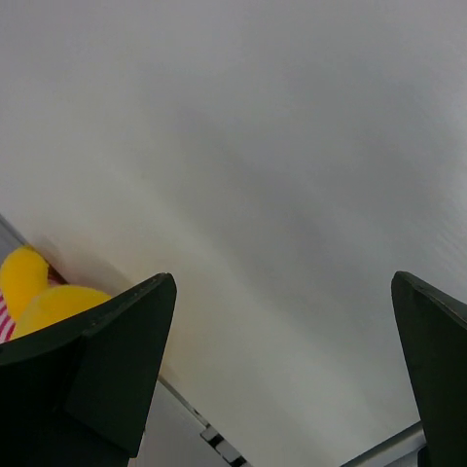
What distance lies between the toy and the tips of the gripper, in inches?

9.2

